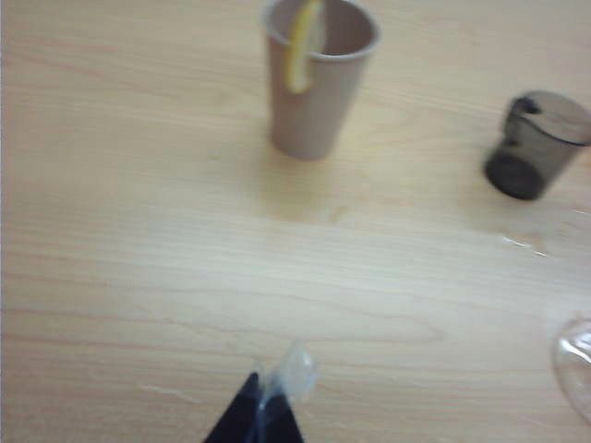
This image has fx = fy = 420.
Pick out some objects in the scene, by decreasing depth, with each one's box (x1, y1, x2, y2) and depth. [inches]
transparent black cup: [485, 90, 591, 200], 11.2 in
lemon slice: [284, 0, 326, 94], 8.5 in

